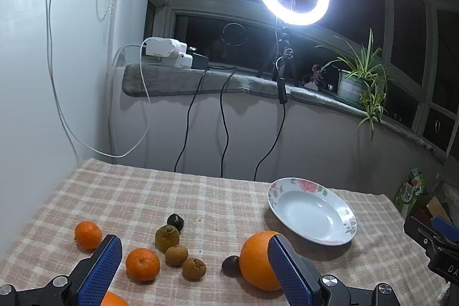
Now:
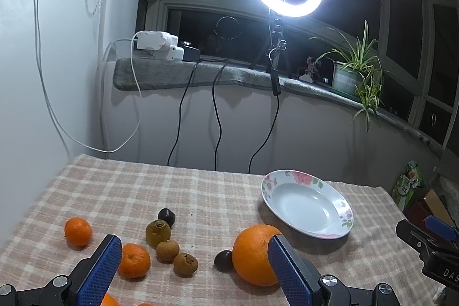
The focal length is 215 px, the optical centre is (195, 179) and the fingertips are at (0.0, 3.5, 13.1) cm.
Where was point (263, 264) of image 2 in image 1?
[268, 267]
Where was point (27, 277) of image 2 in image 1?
[36, 278]
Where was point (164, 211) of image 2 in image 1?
[173, 216]
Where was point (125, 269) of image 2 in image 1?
[136, 273]
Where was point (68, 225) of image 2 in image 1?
[79, 228]
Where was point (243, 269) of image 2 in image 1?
[250, 273]
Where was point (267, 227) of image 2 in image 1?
[273, 233]
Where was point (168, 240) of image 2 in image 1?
[177, 245]
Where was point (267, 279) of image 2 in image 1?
[272, 283]
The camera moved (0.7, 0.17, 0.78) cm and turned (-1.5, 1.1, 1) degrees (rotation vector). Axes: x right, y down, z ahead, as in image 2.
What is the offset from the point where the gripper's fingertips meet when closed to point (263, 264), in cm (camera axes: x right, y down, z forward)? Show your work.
In image 1: (268, 267)
Lens distortion: too large to triangulate
Depth by eye ≈ 19.5 cm
Right of the camera ≈ 6.8 cm
Down from the camera ≈ 8.4 cm
From the fingertips = (right, down, depth) - fingertips = (6.8, 8.4, 19.5) - (0.0, 3.5, 13.1) = (6.8, 4.9, 6.4) cm
Between the fingers? no
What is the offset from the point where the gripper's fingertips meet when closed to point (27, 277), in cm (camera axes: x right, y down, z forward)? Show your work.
In image 1: (36, 278)
Lens distortion: too large to triangulate
Depth by eye ≈ 17.7 cm
Right of the camera ≈ -19.9 cm
Down from the camera ≈ 11.7 cm
From the fingertips = (right, down, depth) - fingertips = (-19.9, 11.7, 17.7) - (0.0, 3.5, 13.1) = (-19.9, 8.2, 4.6) cm
Between the fingers? no
